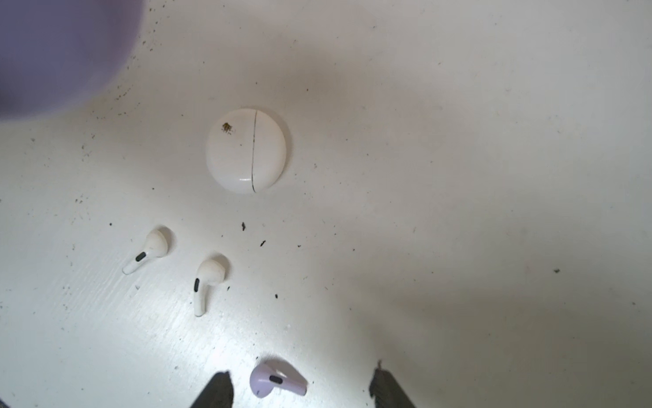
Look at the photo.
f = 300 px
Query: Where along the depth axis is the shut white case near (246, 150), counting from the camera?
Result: about 6.8 inches
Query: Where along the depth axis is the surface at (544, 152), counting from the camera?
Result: about 7.8 inches
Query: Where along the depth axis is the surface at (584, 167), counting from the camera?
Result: about 7.8 inches
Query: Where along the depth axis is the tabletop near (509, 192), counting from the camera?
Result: about 7.6 inches
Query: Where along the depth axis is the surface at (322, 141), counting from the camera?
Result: about 7.7 inches
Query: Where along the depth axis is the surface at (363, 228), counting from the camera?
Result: about 7.4 inches
